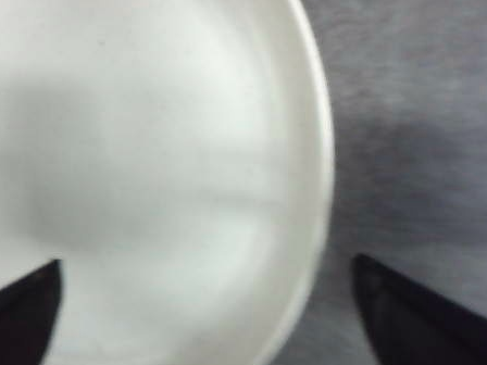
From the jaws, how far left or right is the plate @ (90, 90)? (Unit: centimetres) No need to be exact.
Left 4 centimeters
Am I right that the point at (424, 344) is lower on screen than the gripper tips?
Yes
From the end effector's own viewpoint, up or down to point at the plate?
Up
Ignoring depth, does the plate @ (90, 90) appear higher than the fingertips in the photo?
Yes
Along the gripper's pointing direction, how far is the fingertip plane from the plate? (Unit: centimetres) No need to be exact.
Approx. 5 centimeters
